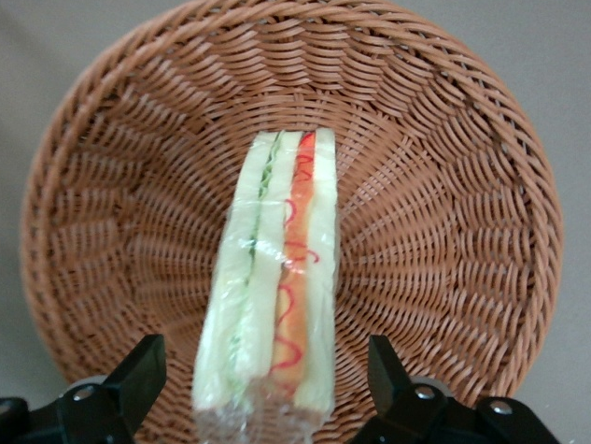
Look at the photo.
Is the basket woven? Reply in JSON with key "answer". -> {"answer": "yes"}
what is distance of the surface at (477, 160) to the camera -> 8 in
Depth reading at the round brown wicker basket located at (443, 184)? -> 9 in
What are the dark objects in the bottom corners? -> They are the black fingers of a gripper.
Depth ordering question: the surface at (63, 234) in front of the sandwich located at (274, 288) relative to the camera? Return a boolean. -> false
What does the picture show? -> A plastic-wrapped sandwich, apparently a toy, lies in a round brown wicker basket on a grey surface, with two black gripper fingers at the bottom edge.
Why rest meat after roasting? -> Resting lets the juices settle so the meat stays moist when it's cut.
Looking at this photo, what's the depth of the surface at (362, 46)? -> 7 in
